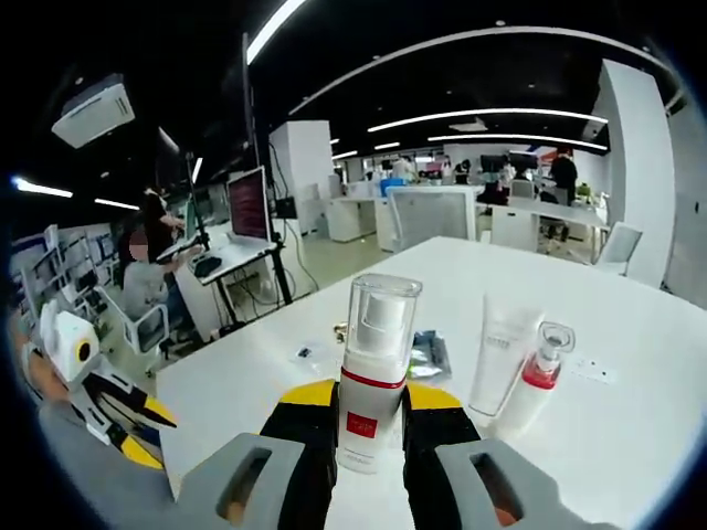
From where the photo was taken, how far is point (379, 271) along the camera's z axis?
739 mm

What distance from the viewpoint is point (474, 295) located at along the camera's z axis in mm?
535

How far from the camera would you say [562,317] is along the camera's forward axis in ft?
1.26

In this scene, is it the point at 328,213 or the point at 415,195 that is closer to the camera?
the point at 415,195

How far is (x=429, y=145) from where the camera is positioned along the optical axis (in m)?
5.14

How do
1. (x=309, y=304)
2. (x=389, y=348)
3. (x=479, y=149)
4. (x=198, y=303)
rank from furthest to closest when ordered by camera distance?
(x=479, y=149) > (x=198, y=303) > (x=309, y=304) > (x=389, y=348)

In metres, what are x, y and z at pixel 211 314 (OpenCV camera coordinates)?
(-1.246, 0.295, 1.544)

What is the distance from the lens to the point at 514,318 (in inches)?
6.77

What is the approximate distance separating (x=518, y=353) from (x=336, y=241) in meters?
3.94

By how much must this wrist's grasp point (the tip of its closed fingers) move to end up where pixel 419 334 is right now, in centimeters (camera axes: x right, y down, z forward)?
(8.6, 5.2, 29.7)

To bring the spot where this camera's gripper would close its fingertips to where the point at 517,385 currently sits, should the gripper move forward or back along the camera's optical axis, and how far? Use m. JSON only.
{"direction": "forward", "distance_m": 0.043}

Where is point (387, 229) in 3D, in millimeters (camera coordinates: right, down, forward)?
(243, -605, 2895)

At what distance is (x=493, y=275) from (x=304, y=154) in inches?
179.04

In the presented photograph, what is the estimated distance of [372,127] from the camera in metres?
4.90

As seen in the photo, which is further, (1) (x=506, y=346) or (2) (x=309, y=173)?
(2) (x=309, y=173)

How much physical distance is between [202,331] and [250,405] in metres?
1.69

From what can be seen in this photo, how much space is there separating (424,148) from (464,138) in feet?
3.58

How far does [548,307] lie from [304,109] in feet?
16.21

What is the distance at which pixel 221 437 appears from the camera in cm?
23.1

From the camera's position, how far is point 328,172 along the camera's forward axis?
4.48m

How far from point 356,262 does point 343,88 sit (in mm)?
2975

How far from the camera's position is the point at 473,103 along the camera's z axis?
10.587ft

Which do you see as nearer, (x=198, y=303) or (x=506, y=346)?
(x=506, y=346)

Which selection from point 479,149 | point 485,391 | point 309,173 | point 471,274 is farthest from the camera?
point 479,149

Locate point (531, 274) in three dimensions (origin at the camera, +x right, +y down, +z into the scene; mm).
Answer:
(505, -9, 592)

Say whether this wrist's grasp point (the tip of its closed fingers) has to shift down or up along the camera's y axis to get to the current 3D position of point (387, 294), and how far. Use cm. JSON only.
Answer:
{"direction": "up", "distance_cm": 4.9}

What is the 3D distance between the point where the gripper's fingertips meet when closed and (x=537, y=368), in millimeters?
146
